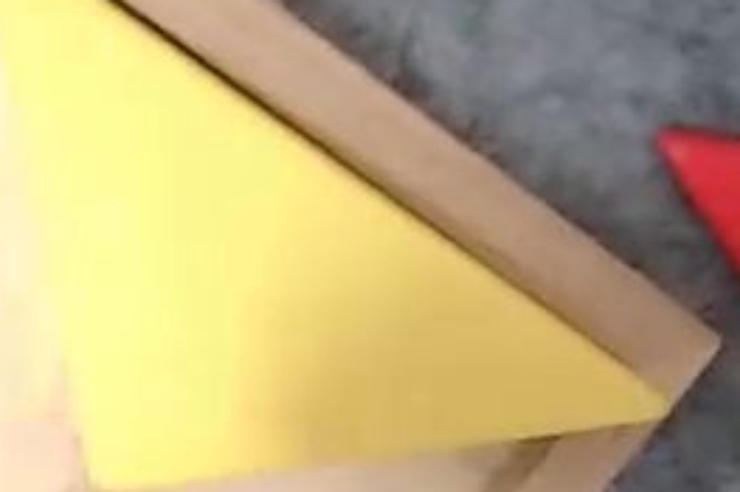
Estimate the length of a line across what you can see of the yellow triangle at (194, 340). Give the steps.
Real span ≈ 5.0 cm
Edge pixels: (94, 481), (326, 156)
Span in pixels = sqrt((326 - 94)^2 + (481 - 156)^2) = 399 px
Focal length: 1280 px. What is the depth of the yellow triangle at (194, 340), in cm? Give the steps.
Distance = focal length * real span / span in pixels = 1280 * 5.0 / 399 = 16.0 cm
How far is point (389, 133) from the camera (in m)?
0.150
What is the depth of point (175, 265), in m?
0.155
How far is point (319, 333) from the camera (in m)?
0.155
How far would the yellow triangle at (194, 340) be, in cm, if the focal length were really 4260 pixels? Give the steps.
Distance = focal length * real span / span in pixels = 4260 * 5.0 / 399 = 53.4 cm
